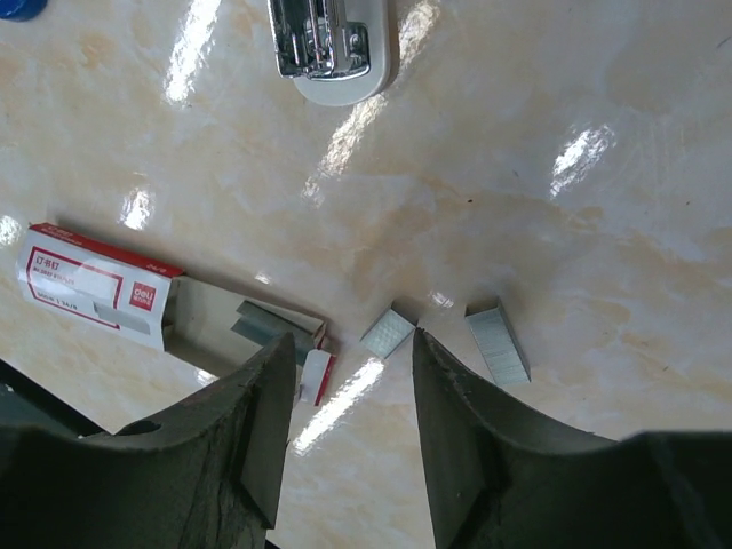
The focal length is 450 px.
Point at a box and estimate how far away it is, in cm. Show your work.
Position in the image: (138, 297)
Edges: (154, 348), (183, 270)
Apparent size = √((183 − 154)² + (348 − 270)²) = 83 px
Physical size ≈ 3.7 cm
Depth = focal length × physical size ÷ apparent size = 450 × 3.7 ÷ 83 = 20.1 cm
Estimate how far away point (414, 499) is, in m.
0.223
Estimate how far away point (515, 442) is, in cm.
6.3
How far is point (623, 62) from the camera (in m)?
0.117
